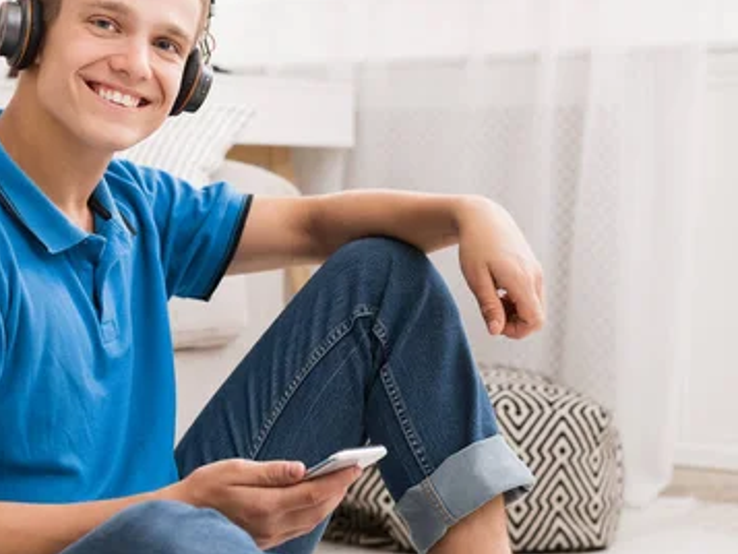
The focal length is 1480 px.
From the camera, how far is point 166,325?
4.19ft

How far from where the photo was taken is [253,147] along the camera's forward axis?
3140 millimetres

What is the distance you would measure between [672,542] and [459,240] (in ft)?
3.78

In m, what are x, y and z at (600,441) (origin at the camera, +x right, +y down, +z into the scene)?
(0.36, 0.26, 2.34)

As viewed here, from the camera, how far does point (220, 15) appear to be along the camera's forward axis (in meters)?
3.20

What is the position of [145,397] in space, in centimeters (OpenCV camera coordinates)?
(-19, 10, 125)

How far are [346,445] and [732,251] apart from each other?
1.49 metres

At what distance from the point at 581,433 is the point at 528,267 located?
41.2 inches

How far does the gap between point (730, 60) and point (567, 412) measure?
750mm

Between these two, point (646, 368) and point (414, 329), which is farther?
point (646, 368)

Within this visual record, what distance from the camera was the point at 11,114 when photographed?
119 centimetres

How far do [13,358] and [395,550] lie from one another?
1298 mm

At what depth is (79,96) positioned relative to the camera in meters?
1.15

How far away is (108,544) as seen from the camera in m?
0.95

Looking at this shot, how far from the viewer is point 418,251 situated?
4.51 feet

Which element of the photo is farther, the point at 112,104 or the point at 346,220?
the point at 346,220

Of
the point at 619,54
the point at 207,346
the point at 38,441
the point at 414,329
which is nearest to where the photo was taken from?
the point at 38,441

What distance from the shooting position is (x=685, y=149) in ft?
8.49

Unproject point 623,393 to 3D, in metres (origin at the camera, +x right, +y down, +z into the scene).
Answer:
(0.45, 0.21, 2.66)

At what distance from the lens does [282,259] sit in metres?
1.48

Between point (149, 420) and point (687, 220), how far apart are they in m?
1.57

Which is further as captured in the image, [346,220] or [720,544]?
[720,544]

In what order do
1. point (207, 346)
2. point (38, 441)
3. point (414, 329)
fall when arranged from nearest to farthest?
point (38, 441) → point (414, 329) → point (207, 346)
